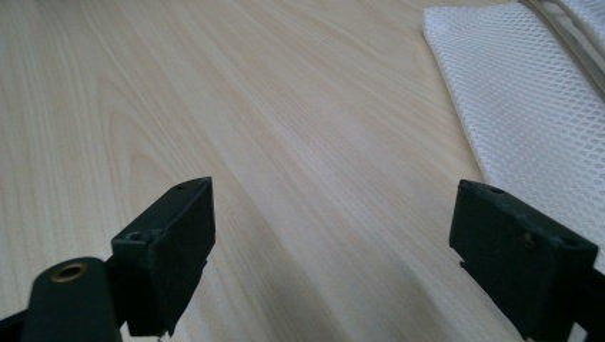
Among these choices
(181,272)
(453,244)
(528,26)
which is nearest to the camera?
(181,272)

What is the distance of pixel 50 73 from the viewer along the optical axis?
21.5 cm

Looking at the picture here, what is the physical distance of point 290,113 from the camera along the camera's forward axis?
0.17m

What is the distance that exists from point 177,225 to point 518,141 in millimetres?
149

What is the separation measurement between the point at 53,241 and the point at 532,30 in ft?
0.90

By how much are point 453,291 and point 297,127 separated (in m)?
0.10

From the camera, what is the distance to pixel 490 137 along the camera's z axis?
0.14 metres

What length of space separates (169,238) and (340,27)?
0.662 feet

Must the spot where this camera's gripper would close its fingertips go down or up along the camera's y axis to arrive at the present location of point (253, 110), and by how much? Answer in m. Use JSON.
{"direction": "up", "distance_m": 0.044}

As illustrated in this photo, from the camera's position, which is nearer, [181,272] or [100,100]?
[181,272]

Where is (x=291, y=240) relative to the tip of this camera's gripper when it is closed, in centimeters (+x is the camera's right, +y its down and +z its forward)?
(-1.3, 2.0, 1.7)

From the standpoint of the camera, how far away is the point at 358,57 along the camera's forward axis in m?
0.20

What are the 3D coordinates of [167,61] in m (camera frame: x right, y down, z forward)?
(-0.092, -0.076, 0.212)

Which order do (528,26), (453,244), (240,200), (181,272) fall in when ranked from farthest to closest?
(528,26) > (240,200) > (453,244) > (181,272)

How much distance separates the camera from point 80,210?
14.7 centimetres

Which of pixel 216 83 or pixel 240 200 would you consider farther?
pixel 216 83

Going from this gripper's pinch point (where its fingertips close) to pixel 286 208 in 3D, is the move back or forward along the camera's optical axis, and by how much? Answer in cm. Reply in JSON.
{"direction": "forward", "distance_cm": 2.6}

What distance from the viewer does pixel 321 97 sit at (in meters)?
0.18

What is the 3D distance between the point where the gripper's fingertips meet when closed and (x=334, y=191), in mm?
30

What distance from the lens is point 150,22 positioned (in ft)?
0.81

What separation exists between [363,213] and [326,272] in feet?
0.10

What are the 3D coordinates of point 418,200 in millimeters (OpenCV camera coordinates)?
(52, 12, 136)

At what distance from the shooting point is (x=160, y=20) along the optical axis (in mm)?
247

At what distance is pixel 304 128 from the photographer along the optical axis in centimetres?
16.6

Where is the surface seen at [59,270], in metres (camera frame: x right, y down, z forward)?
(-0.047, 0.019, 0.060)

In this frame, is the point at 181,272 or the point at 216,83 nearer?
the point at 181,272

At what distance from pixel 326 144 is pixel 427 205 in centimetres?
5.7
